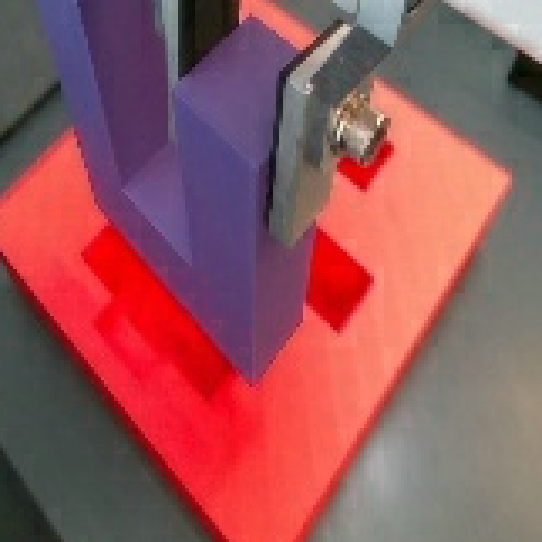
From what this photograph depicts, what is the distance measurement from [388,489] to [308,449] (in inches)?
2.88

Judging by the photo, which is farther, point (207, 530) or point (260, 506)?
point (207, 530)

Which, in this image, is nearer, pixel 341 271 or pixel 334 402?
pixel 334 402

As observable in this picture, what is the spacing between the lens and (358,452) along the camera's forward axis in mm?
315

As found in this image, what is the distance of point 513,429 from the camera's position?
32.5 centimetres

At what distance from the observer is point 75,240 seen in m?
0.303

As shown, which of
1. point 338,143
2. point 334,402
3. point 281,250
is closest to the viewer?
point 338,143

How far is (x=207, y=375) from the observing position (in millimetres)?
283

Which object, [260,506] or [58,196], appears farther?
[58,196]

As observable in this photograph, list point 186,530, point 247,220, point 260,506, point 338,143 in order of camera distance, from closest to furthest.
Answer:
point 338,143 → point 247,220 → point 260,506 → point 186,530

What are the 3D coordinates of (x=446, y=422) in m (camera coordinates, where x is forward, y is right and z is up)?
(0.325, 0.103, -0.067)

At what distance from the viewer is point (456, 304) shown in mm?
357

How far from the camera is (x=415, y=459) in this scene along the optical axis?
31.5 cm

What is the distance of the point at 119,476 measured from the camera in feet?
0.989

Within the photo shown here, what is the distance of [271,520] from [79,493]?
12.2 cm

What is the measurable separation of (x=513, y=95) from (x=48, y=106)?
37.2 cm

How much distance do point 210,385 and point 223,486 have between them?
0.043 m

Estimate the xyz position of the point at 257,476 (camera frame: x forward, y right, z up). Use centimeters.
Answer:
(25.4, -0.7, -7.4)

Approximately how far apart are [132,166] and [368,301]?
0.144 m

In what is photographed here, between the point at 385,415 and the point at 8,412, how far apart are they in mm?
232

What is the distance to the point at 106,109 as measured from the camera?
0.609 feet

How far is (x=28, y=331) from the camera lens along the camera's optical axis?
33.5cm

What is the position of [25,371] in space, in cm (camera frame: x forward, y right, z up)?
(32.4, -15.8, -4.9)
